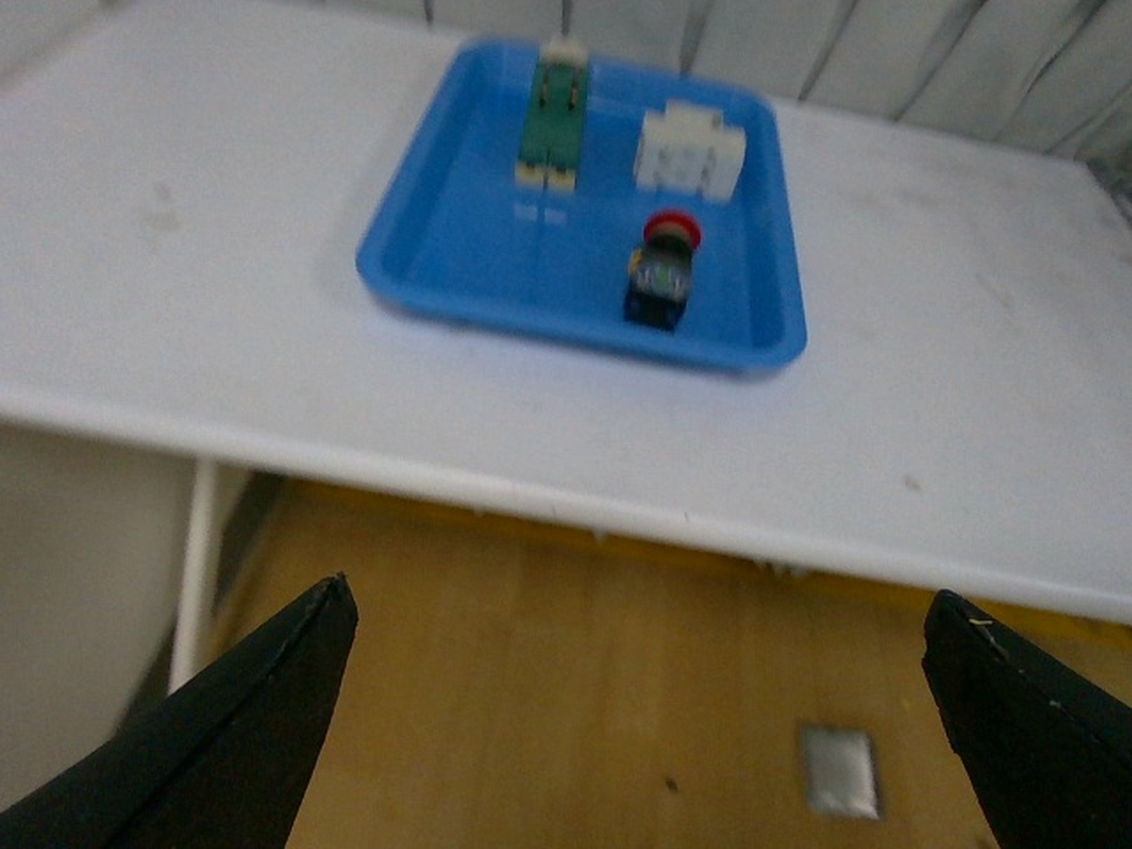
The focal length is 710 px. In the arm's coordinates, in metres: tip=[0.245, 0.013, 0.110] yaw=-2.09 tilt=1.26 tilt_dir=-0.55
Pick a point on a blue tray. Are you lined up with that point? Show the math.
Blue tray: pixel (460, 248)
Going straight down, the gripper lands: below the image
Error right in the image ≈ -0.055 m
Error up in the image ≈ 0.342 m
Image right, in the arm's axes = (cos(yaw), sin(yaw)) = (cos(-2.09), sin(-2.09)) = (-0.496, -0.868)
Image up, in the arm's axes = (-sin(yaw), cos(yaw)) = (0.868, -0.496)
Move = error right · image right + error up · image up = -0.055 · (-0.496, -0.868) + 0.342 · (0.868, -0.496) = (0.324, -0.122) m
New position = tip + move = (0.245, 0.013) + (0.324, -0.122) = (0.569, -0.109) m
Distance to move = √(0.324² + (-0.122)²) = 0.346 m
Lined up (within 0.02 m)? 0.346 ≥ 0.02, so no
